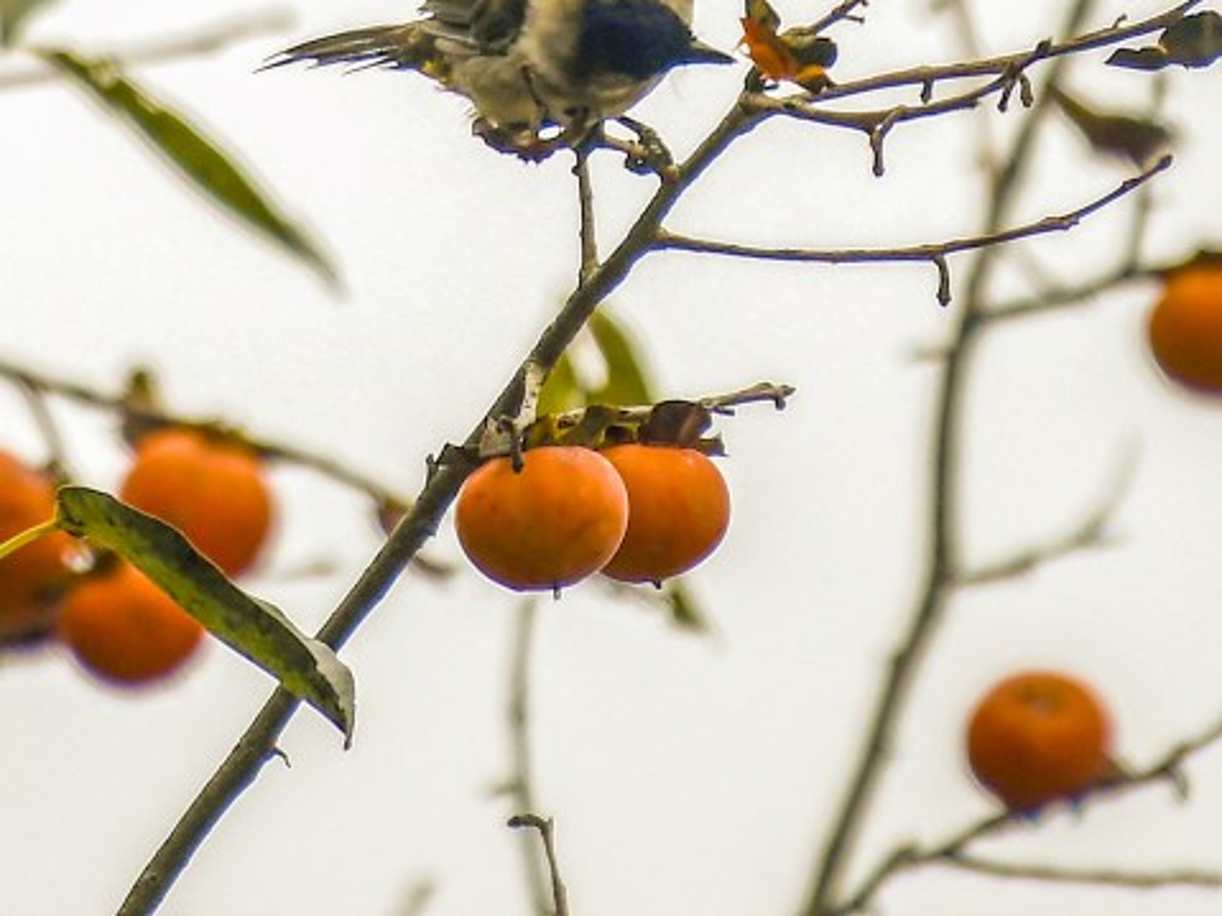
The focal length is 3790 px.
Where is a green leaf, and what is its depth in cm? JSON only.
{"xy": [215, 600], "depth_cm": 105.0}
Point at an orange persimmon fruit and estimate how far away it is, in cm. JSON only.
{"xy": [542, 519], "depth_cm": 115.0}
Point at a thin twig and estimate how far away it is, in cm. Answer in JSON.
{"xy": [424, 521], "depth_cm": 106.6}
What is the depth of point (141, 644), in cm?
147.4
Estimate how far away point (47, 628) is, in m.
1.452
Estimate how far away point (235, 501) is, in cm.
153.2
